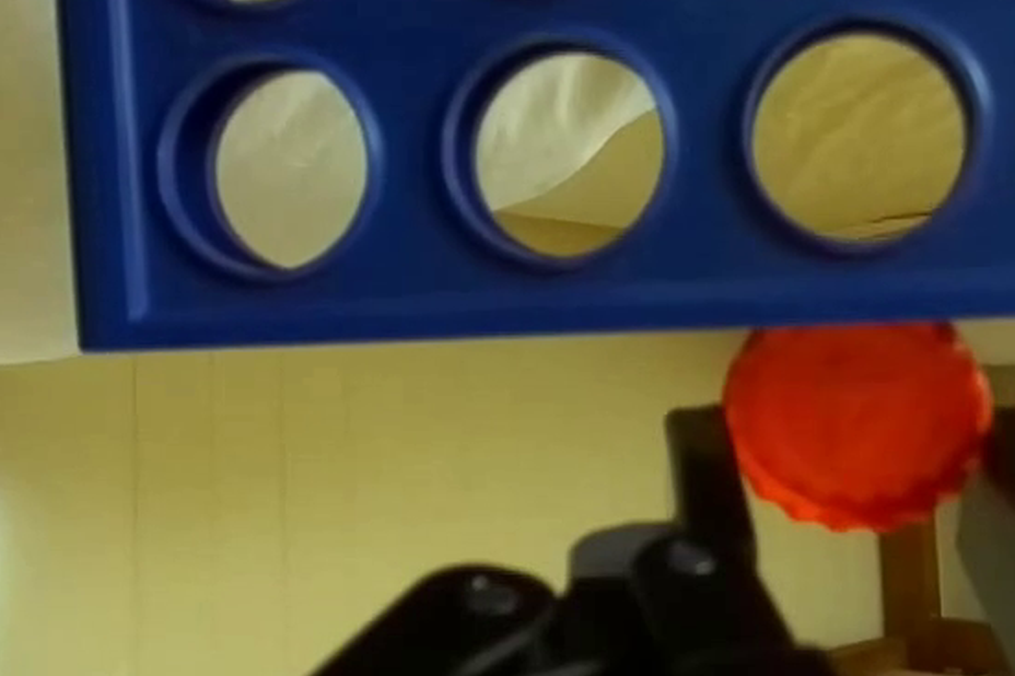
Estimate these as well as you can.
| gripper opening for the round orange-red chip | 1 inch. |
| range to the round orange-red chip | 6 inches. |
